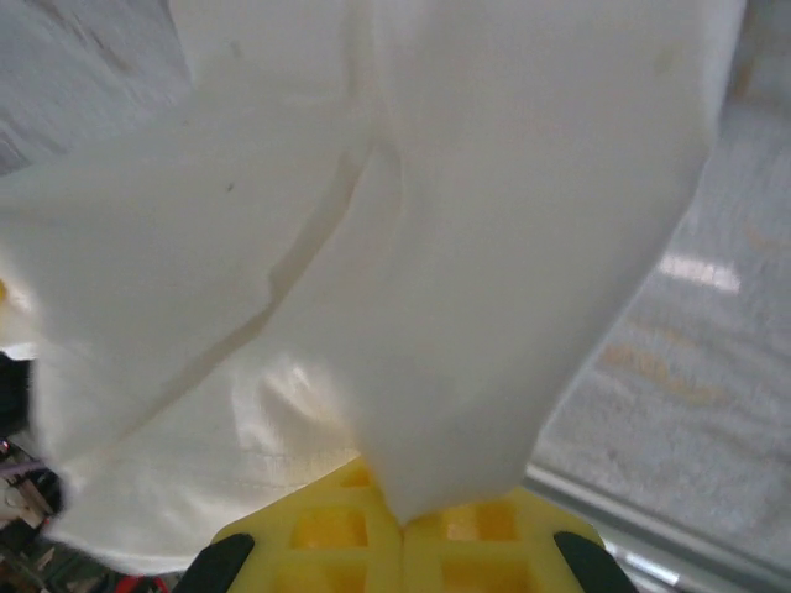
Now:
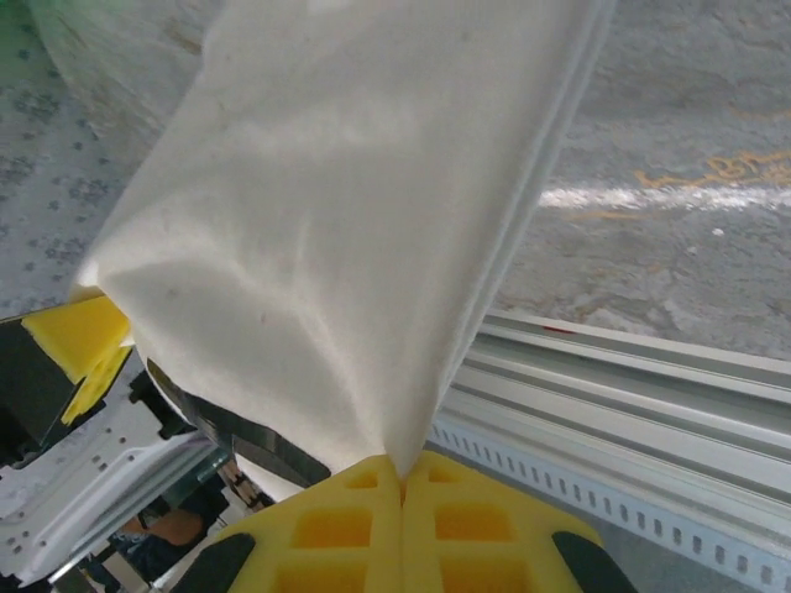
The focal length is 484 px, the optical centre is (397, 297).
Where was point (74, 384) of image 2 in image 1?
moved
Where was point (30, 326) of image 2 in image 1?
moved
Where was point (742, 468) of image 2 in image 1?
hidden
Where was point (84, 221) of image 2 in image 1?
out of view
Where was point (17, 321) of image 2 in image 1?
moved
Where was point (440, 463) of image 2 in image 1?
on the gripper
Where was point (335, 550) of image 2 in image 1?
on the gripper
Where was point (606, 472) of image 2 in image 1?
hidden
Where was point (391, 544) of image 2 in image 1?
on the gripper
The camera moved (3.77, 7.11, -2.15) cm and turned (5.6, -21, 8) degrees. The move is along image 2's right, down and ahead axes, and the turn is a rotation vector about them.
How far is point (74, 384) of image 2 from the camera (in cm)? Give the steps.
Match in image 1: it moved, so can't triangulate
Estimated depth ≈ 20.7 cm
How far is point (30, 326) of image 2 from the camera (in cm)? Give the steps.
Match in image 1: it moved, so can't triangulate
Estimated depth ≈ 20.2 cm
